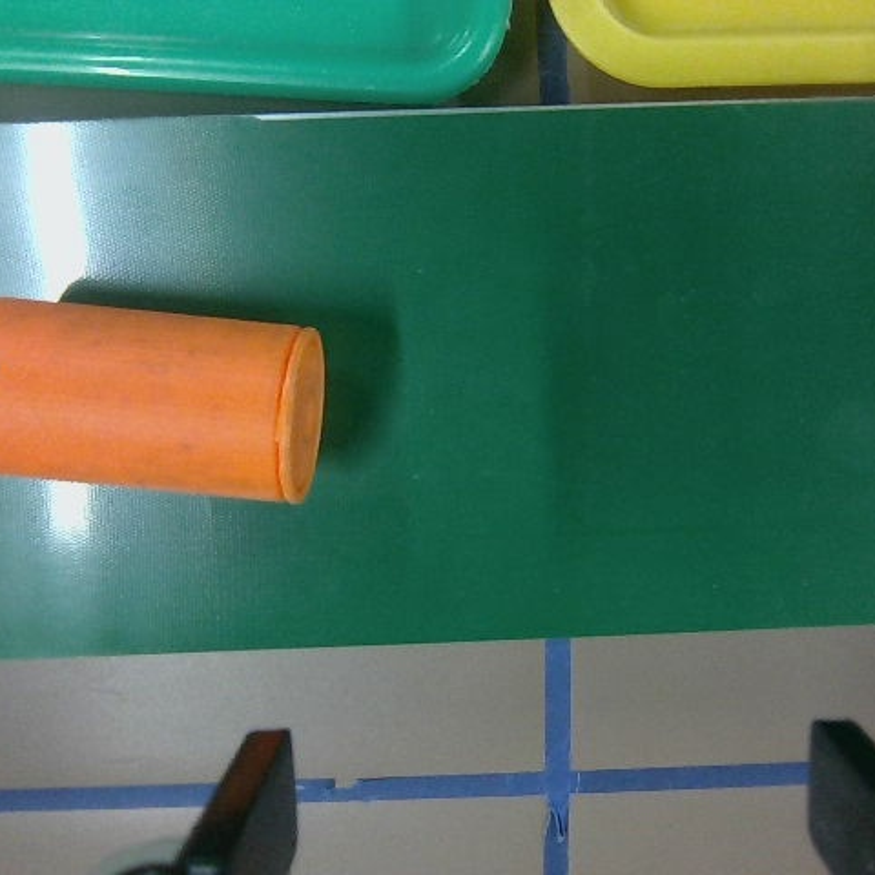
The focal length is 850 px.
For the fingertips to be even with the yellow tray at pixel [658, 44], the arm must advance 11.9 centimeters.
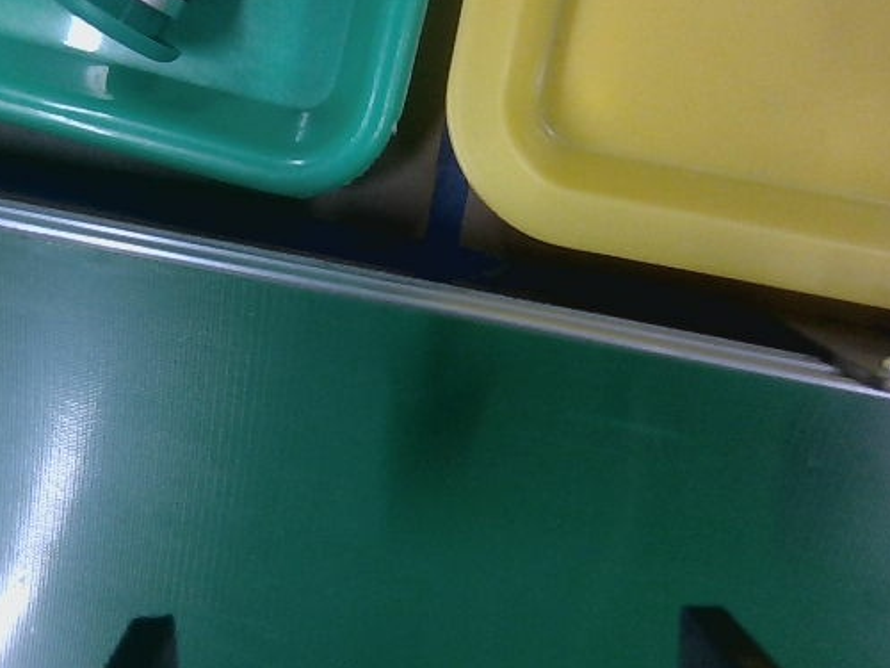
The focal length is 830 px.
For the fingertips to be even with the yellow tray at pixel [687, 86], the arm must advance 7.5 centimeters.
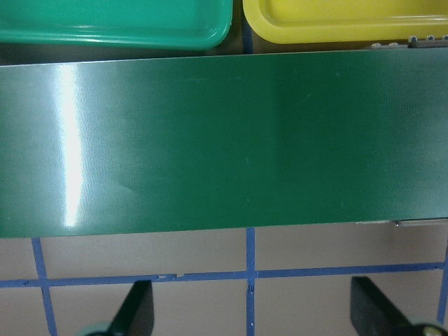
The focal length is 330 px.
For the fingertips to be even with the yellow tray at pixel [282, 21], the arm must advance 17.6 centimeters.
